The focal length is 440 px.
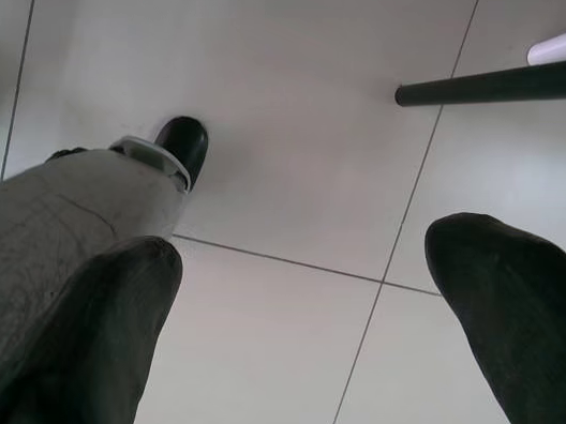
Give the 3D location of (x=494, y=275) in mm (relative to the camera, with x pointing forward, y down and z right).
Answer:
(78, 11, 37)

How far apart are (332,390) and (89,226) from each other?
688 mm

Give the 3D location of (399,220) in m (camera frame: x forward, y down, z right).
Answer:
(0.654, 0.011, 0.172)

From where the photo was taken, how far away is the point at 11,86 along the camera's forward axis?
1.778 ft

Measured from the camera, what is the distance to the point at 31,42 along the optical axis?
1.707ft

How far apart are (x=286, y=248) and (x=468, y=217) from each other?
0.546m

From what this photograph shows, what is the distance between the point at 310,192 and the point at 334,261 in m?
0.116

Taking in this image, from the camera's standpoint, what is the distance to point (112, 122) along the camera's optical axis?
557 millimetres

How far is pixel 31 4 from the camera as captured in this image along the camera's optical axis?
51.9 cm

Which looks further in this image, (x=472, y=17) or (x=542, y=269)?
(x=472, y=17)

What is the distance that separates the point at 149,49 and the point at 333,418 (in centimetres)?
64.3

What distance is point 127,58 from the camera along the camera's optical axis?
0.543m

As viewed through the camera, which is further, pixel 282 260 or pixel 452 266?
pixel 282 260

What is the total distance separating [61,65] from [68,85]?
0.024 m

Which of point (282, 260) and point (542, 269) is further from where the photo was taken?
point (282, 260)

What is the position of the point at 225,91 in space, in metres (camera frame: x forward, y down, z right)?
(0.570, -0.160, -0.076)

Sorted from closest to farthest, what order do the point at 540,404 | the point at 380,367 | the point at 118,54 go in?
the point at 540,404, the point at 118,54, the point at 380,367

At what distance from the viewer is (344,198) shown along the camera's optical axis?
2.066ft

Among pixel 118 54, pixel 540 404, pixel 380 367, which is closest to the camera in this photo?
pixel 540 404

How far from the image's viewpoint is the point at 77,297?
0.068 m

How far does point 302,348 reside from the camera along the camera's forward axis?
713 millimetres

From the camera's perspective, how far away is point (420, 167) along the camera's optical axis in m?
0.638
